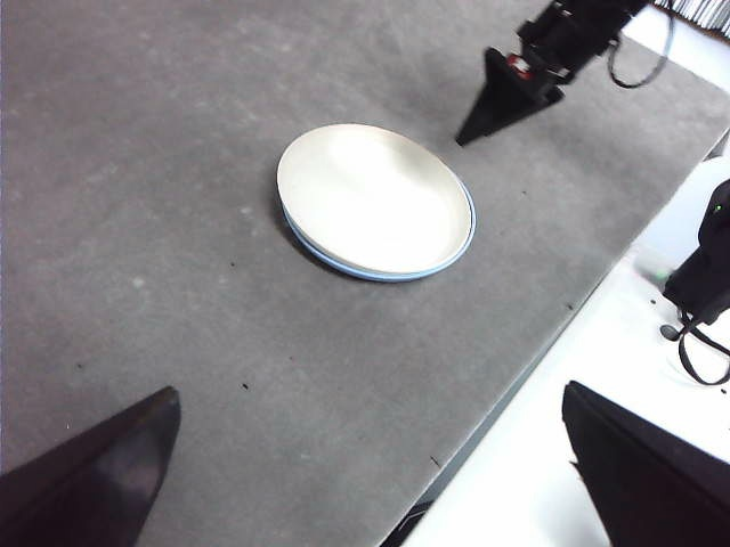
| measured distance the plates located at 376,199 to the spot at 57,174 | 12.3 inches |
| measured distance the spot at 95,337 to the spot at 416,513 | 11.1 inches |
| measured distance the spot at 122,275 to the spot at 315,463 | 9.1 inches |
